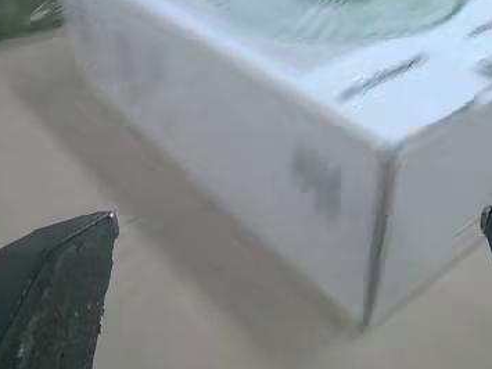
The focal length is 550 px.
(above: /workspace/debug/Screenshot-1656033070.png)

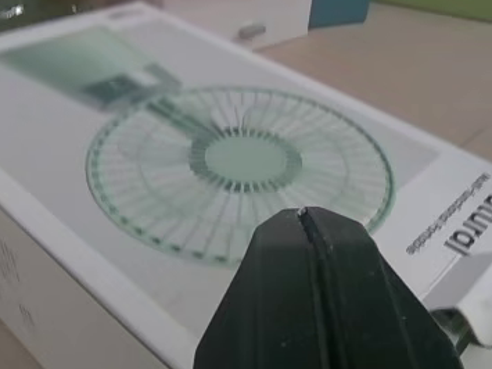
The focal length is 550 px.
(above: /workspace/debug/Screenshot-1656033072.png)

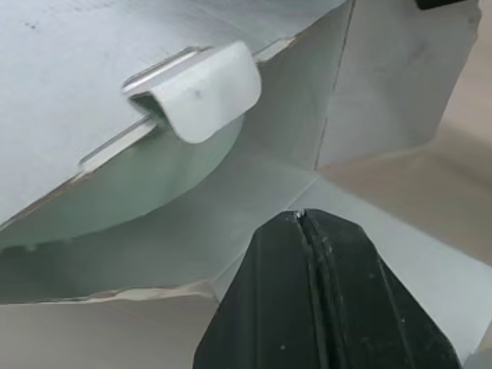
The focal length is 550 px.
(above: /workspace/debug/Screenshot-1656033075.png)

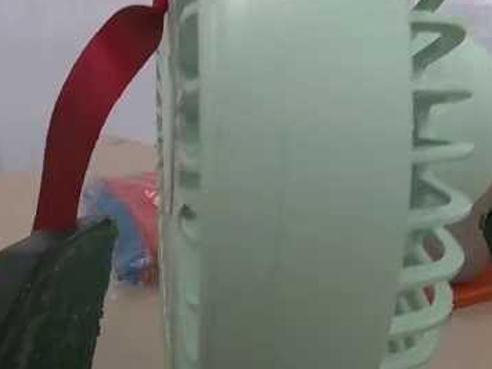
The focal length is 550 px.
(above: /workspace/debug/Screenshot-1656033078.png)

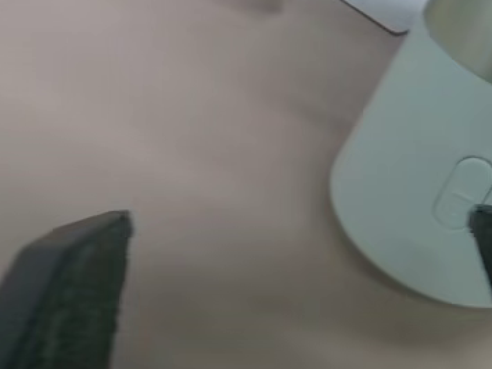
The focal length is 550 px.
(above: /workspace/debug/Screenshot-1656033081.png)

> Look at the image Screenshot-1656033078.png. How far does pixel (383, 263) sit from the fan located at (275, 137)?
2.0 cm
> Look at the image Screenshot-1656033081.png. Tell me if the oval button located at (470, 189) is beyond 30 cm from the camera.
no
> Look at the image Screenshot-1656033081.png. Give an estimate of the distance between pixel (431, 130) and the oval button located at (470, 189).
2.0 cm
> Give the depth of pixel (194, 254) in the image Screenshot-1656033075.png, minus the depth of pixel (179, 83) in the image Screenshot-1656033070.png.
-4.6 cm
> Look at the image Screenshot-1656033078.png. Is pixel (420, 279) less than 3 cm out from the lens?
no
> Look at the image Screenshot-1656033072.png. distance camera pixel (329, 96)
24.8 cm
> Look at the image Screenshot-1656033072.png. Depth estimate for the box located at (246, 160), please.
20.2 cm
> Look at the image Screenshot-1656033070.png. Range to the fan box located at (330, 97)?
16.8 cm
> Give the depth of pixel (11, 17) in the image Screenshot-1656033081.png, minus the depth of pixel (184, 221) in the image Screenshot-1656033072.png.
8.5 cm
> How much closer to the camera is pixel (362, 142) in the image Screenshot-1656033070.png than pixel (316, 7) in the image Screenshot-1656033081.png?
16.4 cm
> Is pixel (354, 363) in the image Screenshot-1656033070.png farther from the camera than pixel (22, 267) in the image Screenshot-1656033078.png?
yes
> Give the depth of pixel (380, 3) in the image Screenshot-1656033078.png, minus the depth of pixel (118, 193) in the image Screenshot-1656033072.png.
-11.7 cm
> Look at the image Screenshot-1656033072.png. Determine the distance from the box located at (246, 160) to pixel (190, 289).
6.6 cm
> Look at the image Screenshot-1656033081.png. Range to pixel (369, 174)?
17.4 cm
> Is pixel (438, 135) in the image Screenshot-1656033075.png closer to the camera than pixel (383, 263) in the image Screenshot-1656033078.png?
no
